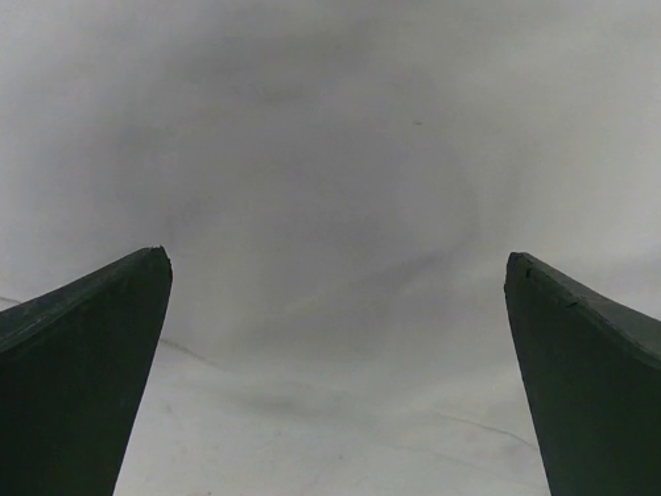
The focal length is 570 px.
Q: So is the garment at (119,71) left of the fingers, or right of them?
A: left
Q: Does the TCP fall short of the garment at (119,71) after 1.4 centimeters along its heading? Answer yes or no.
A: yes
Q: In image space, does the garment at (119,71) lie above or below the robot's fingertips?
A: above
